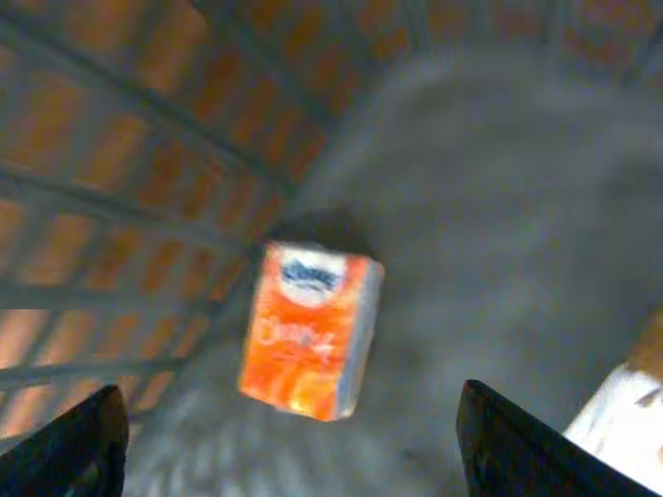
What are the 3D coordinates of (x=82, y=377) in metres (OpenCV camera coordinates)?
(-0.104, 0.054, 0.179)

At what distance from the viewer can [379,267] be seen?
0.212 m

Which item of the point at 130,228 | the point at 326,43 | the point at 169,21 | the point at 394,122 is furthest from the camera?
the point at 394,122

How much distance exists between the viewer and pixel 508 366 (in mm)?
196

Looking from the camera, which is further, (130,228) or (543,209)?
(543,209)

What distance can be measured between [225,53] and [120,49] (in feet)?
0.123

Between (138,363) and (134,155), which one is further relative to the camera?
(138,363)

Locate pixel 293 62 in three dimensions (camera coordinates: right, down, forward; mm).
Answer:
(-15, -72, 172)

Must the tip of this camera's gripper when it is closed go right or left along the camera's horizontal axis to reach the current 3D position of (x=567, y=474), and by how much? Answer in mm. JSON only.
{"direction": "right", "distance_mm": 40}

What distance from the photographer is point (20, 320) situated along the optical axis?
13.9cm

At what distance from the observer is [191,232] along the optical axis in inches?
7.13

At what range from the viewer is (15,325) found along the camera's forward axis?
0.457ft

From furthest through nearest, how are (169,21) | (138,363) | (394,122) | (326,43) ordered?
1. (394,122)
2. (138,363)
3. (326,43)
4. (169,21)

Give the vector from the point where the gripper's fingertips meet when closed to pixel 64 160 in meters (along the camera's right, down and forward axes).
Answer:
(-0.068, -0.059, 0.027)

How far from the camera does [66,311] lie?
15.3cm

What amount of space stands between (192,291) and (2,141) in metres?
0.111

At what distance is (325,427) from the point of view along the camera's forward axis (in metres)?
0.220

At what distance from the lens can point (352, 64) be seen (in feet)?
0.659

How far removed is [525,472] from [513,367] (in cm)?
13.4

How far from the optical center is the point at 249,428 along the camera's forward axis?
232 mm

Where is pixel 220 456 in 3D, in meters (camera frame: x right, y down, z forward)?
(-0.060, 0.112, 0.236)

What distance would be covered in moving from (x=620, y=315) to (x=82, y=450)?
0.631 feet

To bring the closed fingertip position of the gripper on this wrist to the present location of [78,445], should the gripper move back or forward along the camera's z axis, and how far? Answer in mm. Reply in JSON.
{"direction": "back", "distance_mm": 23}

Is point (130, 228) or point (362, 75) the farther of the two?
point (362, 75)

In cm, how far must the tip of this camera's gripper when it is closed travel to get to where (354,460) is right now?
13.7

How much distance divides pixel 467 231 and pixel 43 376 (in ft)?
0.609

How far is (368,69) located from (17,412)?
20.6 cm
